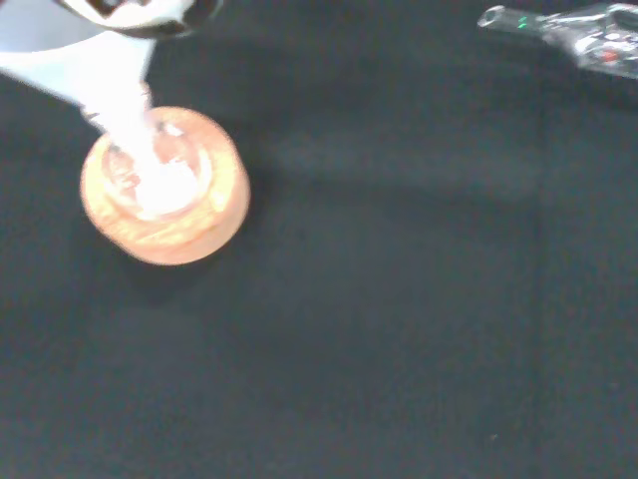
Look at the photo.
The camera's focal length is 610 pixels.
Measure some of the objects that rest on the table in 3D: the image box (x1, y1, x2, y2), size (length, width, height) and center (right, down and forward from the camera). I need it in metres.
clear glass tube: [83, 84, 212, 221], [0.052, 0.039, 0.103], [-0.081, -0.036, 0.287] m

